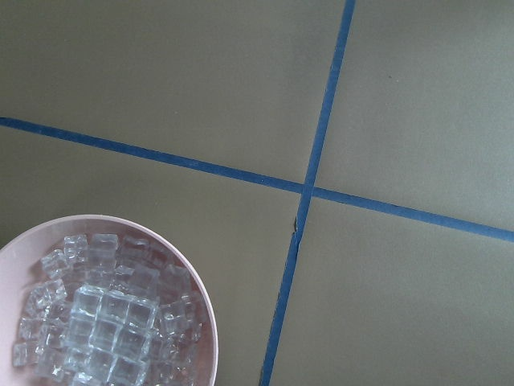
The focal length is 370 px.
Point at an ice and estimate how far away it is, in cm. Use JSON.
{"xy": [24, 351], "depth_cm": 32.5}
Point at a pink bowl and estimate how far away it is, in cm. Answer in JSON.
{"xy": [20, 273], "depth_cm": 31.9}
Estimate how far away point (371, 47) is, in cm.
39.1
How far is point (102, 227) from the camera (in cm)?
31.3
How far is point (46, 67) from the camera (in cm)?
40.2
